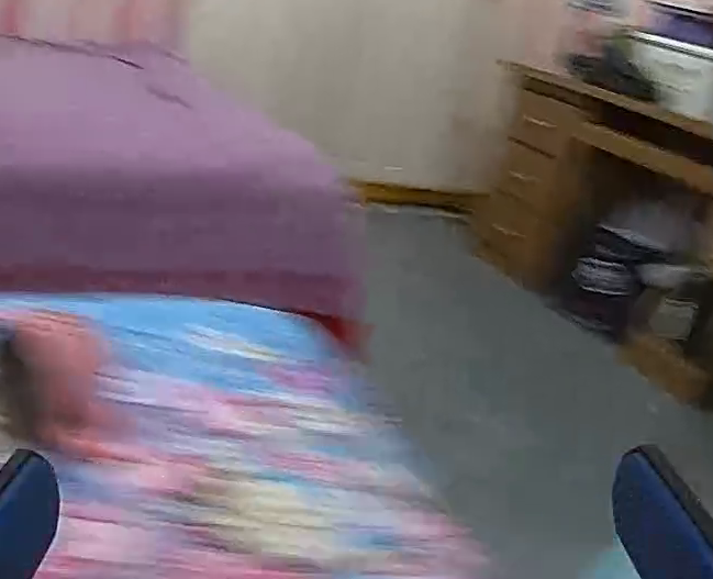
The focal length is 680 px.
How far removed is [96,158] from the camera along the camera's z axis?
1.007 metres

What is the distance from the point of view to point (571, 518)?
47.54 inches

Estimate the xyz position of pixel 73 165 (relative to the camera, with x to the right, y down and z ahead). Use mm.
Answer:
(-440, -192, 981)

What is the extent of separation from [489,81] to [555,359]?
1552 millimetres

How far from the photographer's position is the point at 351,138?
8.938ft

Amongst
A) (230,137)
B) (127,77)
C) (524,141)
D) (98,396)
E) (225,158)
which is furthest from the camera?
(524,141)

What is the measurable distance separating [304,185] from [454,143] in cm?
193.4

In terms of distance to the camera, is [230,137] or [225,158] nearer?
[225,158]

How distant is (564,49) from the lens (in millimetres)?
2571

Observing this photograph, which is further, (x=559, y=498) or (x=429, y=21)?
(x=429, y=21)

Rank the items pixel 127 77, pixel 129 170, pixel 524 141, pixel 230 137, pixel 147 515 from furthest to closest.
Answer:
pixel 524 141, pixel 127 77, pixel 230 137, pixel 129 170, pixel 147 515

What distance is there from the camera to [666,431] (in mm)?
1579

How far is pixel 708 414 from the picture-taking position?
5.570 feet

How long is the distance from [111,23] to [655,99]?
2.205m

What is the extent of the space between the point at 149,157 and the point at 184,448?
75.8 cm

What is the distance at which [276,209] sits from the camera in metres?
1.140

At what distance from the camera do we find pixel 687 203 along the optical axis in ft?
6.275

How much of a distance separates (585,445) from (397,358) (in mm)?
509

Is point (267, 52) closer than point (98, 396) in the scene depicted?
No

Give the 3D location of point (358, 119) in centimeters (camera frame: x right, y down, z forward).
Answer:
(1.1, -69.1, 270.4)

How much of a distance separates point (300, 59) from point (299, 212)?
4.990 feet

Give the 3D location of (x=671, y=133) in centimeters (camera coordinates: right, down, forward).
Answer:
(96.8, -46.8, 188.2)

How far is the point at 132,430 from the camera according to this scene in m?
0.404
